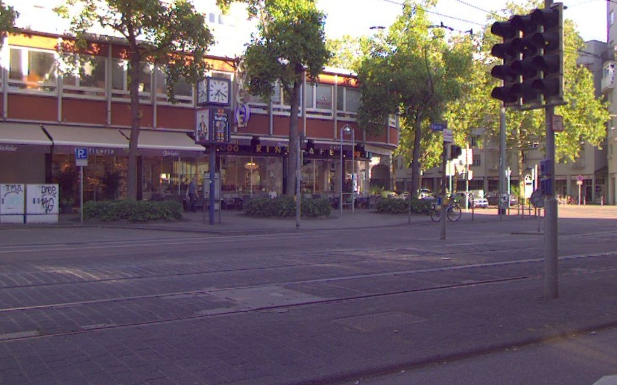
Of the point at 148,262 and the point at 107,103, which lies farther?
the point at 107,103

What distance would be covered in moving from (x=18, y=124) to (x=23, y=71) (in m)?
7.09

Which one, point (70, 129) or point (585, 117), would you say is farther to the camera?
point (585, 117)

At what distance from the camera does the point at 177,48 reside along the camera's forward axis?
26896 millimetres

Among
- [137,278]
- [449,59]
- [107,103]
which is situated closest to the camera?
[137,278]

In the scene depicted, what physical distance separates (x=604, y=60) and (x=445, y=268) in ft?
221

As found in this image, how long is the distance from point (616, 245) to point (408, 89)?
779 inches

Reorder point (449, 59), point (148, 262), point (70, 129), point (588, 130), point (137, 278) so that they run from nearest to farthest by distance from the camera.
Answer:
point (137, 278) < point (148, 262) < point (70, 129) < point (449, 59) < point (588, 130)

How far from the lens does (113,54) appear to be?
1113 inches

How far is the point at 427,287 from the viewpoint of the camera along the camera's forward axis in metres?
8.09

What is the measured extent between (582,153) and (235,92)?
5800cm

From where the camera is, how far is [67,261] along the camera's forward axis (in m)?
10.3

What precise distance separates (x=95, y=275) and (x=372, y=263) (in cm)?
450

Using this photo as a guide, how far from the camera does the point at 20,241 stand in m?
16.6

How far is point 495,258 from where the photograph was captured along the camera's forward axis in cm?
1175

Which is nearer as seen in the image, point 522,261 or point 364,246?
point 522,261

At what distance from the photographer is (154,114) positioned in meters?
29.3

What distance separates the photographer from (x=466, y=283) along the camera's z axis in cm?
843

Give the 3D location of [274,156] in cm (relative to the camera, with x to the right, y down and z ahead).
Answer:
(-208, -210, 3602)

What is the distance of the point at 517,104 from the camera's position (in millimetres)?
7895

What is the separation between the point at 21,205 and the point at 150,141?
6.64 meters

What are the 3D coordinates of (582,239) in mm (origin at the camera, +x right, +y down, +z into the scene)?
(6878, 1136, 15724)

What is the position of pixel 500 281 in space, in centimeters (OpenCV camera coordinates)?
(272, 121, 879)
